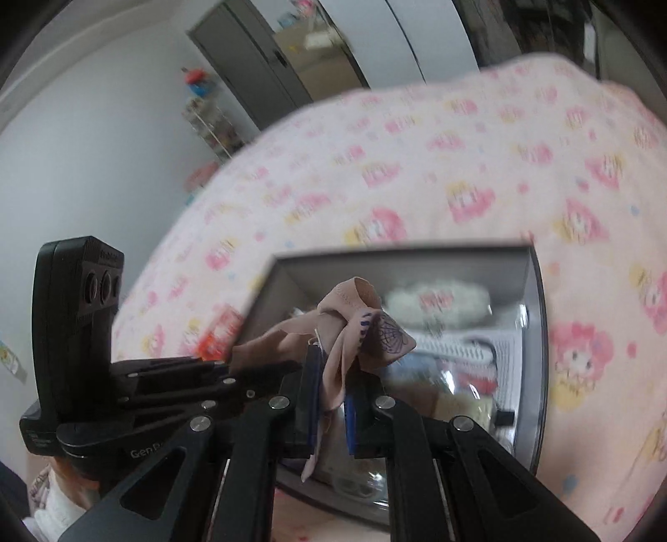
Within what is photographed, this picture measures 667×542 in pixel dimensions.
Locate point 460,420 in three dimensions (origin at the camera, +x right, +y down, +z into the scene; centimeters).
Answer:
(4.0, 4.2, 6.4)

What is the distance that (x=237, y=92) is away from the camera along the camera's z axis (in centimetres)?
211.0

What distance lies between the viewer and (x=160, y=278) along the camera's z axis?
2.291ft

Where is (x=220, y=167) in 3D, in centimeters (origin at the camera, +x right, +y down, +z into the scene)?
(-100.6, -108.2, 202.9)

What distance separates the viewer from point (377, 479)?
16.7 cm

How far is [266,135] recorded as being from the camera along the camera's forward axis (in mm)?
1116

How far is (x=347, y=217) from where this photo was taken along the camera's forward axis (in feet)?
1.459

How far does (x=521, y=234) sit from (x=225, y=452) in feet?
1.207

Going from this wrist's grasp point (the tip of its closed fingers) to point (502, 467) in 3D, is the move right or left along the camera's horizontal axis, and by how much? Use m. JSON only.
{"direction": "right", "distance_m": 0.045}

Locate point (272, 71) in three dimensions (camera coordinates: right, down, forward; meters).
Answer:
(-0.568, -2.091, 1.821)

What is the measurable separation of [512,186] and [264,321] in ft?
1.379

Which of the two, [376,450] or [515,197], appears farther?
[515,197]

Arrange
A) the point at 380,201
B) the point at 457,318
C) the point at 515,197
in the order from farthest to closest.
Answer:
the point at 380,201, the point at 515,197, the point at 457,318

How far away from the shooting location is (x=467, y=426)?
0.061m

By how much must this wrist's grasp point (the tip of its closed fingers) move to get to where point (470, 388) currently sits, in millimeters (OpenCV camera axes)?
(120, 53, 57)

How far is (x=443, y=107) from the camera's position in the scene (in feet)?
1.760

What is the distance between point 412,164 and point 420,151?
0.052 meters

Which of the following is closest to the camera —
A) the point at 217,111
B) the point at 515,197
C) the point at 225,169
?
the point at 515,197

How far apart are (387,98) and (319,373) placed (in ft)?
3.150

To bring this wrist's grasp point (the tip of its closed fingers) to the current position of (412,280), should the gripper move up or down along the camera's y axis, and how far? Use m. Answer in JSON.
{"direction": "up", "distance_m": 0.041}

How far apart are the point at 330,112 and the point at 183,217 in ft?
2.485

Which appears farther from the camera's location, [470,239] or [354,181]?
[354,181]

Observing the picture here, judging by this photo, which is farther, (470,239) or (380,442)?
(470,239)

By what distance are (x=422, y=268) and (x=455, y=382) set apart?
0.375 ft

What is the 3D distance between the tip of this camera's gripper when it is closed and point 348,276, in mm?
176

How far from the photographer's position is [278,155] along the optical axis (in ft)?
2.644

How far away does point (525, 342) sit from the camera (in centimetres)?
18.4
